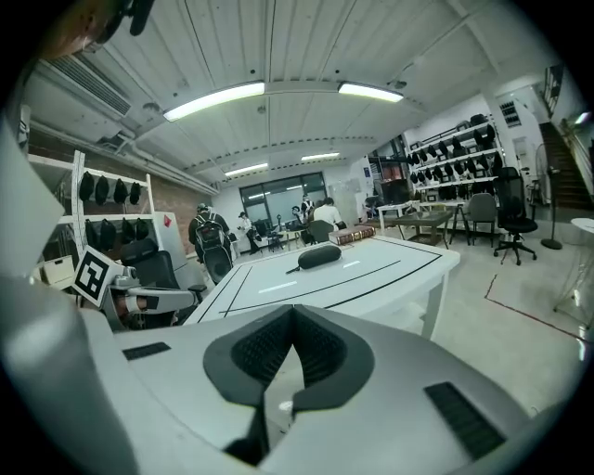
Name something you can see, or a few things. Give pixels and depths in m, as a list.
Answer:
- book [354,234]: 0.686 m
- case [320,256]: 0.496 m

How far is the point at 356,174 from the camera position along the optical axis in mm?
4791

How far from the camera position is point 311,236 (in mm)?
2967

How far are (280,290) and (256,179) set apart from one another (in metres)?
4.515

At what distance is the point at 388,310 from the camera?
249mm

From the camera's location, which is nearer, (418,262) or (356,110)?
(418,262)

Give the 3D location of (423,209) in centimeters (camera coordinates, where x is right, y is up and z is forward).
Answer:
(291.4, 61.5, 256.7)

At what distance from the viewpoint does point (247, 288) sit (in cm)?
44.5

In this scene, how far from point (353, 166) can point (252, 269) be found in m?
5.460

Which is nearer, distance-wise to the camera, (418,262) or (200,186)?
(418,262)

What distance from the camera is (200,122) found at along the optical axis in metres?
1.666

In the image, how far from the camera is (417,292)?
0.248 meters

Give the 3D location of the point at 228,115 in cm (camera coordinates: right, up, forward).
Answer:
(-114.8, 200.8, 176.6)

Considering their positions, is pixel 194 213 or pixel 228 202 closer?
pixel 194 213

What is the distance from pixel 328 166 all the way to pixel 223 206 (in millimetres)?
3816

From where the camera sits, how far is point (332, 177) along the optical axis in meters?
4.630

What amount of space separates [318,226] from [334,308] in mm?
2182

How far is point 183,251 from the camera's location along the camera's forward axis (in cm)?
186.0
